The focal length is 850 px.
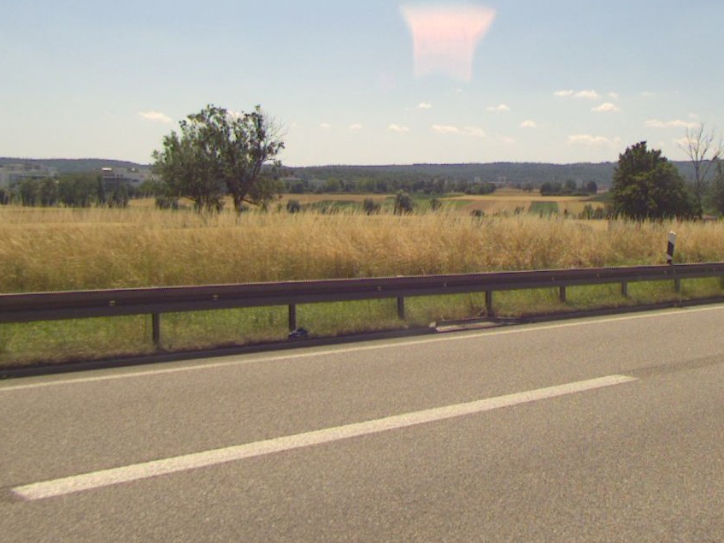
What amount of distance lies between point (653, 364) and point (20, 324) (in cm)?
756

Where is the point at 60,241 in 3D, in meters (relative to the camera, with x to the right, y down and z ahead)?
(-5.21, -0.51, 14.86)

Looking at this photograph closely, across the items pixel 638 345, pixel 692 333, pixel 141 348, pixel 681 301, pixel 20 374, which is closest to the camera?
pixel 20 374

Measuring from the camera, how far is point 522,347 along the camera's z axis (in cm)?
1068

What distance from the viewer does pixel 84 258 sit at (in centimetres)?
1313

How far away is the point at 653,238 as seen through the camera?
2432cm

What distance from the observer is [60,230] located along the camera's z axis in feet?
48.8

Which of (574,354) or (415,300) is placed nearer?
(574,354)

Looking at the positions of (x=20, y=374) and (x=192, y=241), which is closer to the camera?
(x=20, y=374)

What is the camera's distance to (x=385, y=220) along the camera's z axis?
18.6m

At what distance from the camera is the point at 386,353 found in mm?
10123

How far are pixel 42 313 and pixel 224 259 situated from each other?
5819 millimetres

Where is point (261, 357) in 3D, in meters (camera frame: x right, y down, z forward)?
(-1.13, 0.94, 9.80)

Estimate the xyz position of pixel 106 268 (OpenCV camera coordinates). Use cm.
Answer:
(-390, -5, 1318)

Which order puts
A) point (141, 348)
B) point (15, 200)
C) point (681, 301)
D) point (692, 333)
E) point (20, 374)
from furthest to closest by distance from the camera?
point (681, 301) > point (15, 200) > point (692, 333) > point (141, 348) > point (20, 374)

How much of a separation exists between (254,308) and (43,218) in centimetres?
466

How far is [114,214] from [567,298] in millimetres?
8376

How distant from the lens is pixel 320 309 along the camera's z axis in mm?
12473

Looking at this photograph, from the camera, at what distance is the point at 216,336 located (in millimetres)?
10654

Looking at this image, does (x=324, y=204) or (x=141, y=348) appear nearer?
(x=141, y=348)

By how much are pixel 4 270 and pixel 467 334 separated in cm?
677

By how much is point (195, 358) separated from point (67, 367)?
138 centimetres

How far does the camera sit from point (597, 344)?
10.9m
